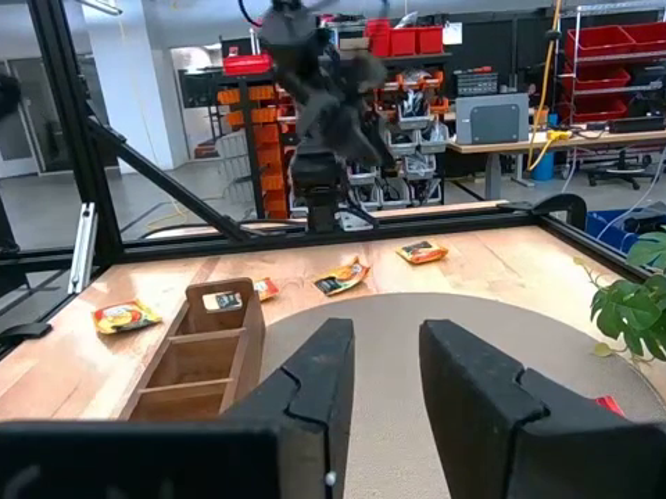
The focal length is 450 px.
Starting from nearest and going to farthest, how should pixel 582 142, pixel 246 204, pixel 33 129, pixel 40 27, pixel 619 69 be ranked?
pixel 40 27, pixel 582 142, pixel 246 204, pixel 619 69, pixel 33 129

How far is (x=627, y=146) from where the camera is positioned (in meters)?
2.246

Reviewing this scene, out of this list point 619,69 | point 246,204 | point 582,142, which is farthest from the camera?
point 619,69

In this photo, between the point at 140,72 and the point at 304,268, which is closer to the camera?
the point at 304,268

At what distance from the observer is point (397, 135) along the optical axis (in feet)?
7.194

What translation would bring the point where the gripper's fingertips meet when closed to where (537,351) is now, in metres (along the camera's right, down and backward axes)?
(0.177, 0.076, -0.301)

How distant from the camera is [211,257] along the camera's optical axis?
0.752m

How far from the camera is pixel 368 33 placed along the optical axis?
6.856 feet

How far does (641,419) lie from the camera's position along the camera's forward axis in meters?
0.318

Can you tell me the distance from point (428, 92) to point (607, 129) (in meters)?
1.037

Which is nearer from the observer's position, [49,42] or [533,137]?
[49,42]

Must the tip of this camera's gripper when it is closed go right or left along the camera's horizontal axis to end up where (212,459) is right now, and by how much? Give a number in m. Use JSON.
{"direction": "left", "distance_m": 0.023}

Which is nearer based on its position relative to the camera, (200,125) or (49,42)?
(49,42)

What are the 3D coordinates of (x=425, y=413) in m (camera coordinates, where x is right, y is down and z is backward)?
(0.072, 0.129, -0.348)

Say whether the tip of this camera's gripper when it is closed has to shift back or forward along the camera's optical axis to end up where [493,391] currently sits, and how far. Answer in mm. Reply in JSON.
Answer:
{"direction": "back", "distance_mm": 43}

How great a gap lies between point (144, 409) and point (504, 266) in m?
0.469

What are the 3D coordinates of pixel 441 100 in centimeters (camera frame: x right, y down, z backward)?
(53.7, -73.3, -219.4)

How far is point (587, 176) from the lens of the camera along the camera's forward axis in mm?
3728

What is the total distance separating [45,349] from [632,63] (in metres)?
4.278

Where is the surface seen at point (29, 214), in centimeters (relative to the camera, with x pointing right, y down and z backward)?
(-242.5, -28.2, -361.4)

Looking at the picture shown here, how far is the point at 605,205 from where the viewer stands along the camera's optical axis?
10.405 ft

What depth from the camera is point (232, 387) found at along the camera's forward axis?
33.9 cm

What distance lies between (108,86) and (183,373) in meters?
4.679

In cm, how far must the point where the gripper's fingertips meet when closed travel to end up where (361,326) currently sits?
38.3

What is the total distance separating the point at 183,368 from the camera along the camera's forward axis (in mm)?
417

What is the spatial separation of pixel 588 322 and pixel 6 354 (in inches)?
24.79

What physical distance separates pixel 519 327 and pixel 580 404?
1.391 ft
